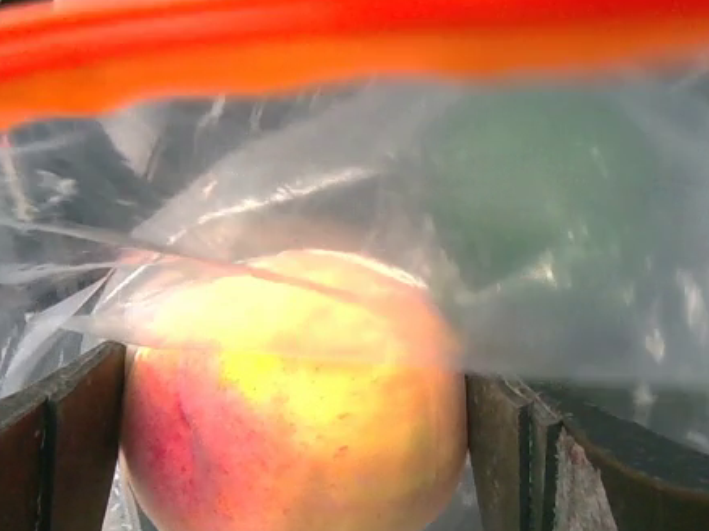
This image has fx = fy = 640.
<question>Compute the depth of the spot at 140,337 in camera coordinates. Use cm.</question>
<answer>About 13.6 cm</answer>
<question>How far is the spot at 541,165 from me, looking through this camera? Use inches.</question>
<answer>About 9.9 in</answer>
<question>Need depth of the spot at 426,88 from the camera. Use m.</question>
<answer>About 0.287 m</answer>
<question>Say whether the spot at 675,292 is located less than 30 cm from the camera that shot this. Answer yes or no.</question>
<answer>Yes</answer>
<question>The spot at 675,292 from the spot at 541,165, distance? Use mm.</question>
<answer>About 69 mm</answer>
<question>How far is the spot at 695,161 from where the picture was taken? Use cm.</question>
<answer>About 21.9 cm</answer>
